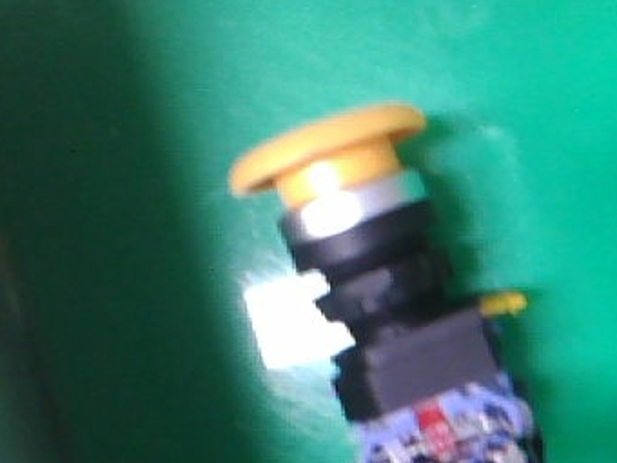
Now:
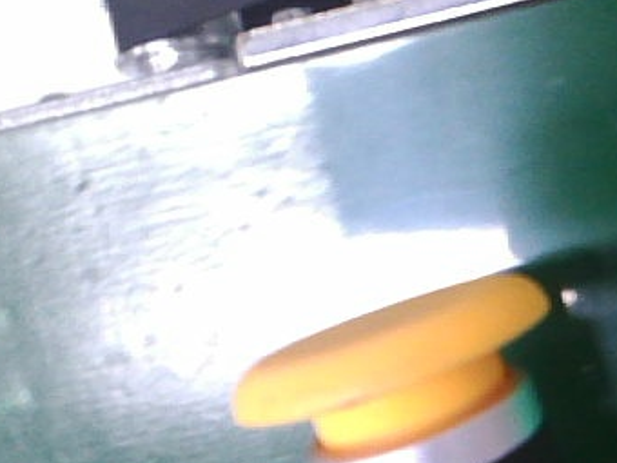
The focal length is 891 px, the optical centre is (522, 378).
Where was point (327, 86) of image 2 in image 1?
out of view
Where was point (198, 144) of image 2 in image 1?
out of view
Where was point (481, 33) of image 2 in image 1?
out of view
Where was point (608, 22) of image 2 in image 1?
out of view
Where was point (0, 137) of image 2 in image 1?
out of view
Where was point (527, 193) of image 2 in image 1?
out of view
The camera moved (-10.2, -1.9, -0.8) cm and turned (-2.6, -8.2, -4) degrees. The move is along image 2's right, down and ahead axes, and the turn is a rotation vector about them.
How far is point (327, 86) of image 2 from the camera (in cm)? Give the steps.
Same point in image 1: out of view, so can't triangulate
Depth: about 15.1 cm
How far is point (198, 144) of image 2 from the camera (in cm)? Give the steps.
Same point in image 1: out of view, so can't triangulate
Depth: about 15.5 cm
